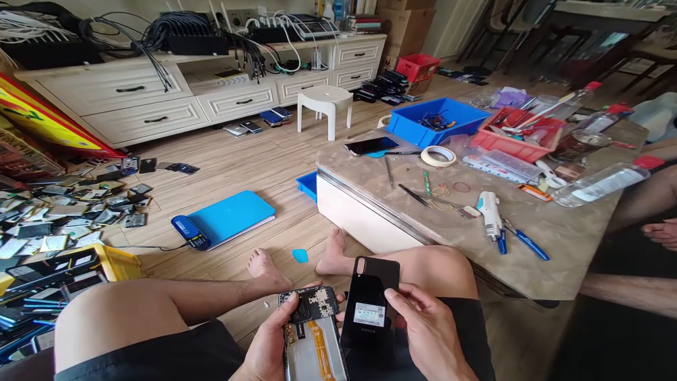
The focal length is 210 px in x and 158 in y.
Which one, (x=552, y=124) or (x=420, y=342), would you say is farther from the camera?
(x=552, y=124)

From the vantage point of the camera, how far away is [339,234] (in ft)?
2.691

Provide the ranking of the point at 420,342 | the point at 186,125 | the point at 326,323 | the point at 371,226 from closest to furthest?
the point at 420,342 → the point at 326,323 → the point at 371,226 → the point at 186,125

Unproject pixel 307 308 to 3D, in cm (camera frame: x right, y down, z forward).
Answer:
(-4.6, 23.1, 29.0)

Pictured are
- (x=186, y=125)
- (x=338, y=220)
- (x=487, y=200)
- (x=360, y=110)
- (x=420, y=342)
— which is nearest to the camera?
(x=420, y=342)

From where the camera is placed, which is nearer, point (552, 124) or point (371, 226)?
point (371, 226)

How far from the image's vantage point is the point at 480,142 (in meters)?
0.692

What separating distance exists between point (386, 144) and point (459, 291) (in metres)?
0.647

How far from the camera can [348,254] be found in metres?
0.783

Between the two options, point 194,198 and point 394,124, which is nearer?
point 394,124

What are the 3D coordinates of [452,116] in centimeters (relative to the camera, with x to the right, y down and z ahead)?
(42.4, -36.0, 83.8)

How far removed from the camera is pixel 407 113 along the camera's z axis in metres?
0.768

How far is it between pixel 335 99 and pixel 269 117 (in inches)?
19.55

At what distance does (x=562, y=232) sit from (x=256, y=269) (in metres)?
0.866

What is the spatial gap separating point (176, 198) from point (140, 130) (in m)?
0.547

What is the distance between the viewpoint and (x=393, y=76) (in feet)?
6.089

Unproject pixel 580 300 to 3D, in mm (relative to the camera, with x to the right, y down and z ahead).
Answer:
(997, 602, 852)

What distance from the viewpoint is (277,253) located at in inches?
30.96

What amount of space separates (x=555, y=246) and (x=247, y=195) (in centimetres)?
106.4

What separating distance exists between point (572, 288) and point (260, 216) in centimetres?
94.2

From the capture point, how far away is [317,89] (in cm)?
127.8

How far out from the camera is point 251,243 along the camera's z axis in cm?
81.8

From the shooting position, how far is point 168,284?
36.5cm
